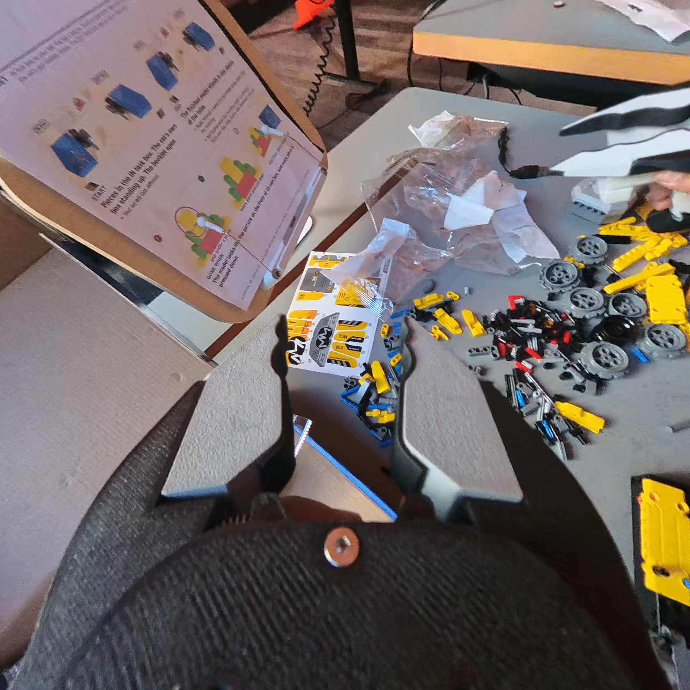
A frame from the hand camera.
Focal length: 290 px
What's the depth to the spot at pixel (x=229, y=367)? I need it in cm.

Roughly 9.7 cm.

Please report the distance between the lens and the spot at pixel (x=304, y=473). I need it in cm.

Close to 30.2 cm.

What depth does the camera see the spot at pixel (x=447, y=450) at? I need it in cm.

The depth is 7.1 cm.

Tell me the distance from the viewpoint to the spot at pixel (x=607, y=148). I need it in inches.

Roughly 10.5 in from the viewpoint.

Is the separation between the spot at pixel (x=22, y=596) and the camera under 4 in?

No.

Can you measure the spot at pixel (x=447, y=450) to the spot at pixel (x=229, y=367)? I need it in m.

Around 0.072 m.

